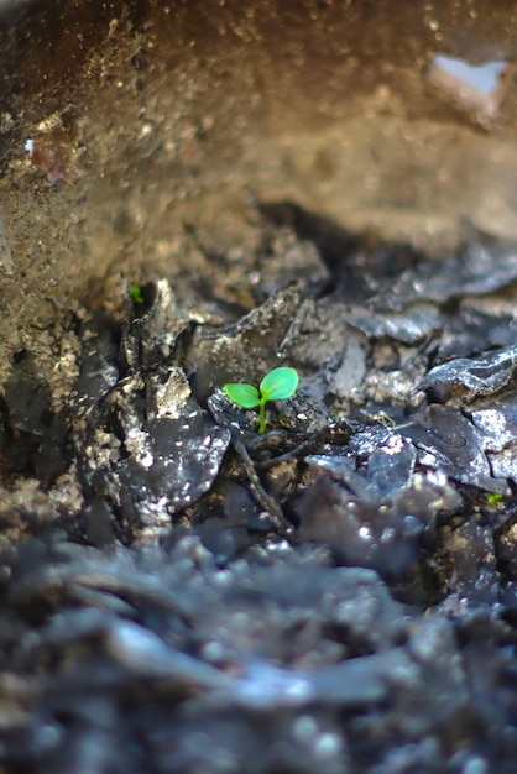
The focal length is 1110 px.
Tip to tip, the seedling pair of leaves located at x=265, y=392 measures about 1.4 centimeters.
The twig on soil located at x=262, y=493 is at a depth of 21.7 centimeters.
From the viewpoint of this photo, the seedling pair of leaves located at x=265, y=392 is 22.8 centimeters away.
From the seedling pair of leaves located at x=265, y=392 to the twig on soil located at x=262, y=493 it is 2.3 centimeters.
